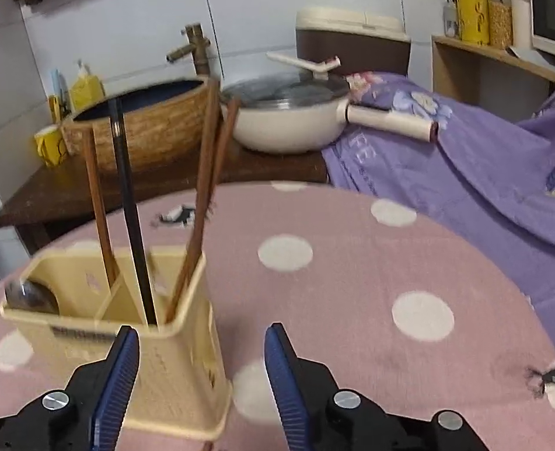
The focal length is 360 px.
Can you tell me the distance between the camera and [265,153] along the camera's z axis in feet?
2.463

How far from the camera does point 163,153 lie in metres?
0.715

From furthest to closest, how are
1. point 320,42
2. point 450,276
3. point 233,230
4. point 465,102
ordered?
point 465,102 → point 320,42 → point 233,230 → point 450,276

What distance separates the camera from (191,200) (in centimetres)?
61.2

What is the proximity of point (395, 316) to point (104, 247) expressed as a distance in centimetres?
29.3

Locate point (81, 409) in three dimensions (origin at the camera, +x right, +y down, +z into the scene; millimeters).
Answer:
(-45, 45, 68)

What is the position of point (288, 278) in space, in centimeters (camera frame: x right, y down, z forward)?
(1.3, 6.3, 42.6)

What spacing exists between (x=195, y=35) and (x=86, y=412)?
0.983m

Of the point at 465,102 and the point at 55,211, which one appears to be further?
the point at 465,102

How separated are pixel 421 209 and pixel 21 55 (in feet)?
3.823

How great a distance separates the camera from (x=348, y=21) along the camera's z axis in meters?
0.768

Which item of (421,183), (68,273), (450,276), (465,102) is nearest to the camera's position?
(68,273)

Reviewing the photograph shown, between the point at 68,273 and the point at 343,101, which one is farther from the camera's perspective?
the point at 343,101

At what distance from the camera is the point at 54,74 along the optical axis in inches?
34.65

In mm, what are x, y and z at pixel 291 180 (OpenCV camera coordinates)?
(28, -86, 692)

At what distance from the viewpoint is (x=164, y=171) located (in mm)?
724

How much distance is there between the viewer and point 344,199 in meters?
0.565

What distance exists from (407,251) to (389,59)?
1.907 ft

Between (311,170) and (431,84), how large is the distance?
71.7 centimetres

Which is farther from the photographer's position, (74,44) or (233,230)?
(74,44)

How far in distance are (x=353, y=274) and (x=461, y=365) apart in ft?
0.563

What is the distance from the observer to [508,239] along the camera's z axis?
53.6cm

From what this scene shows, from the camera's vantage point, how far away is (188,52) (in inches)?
34.08
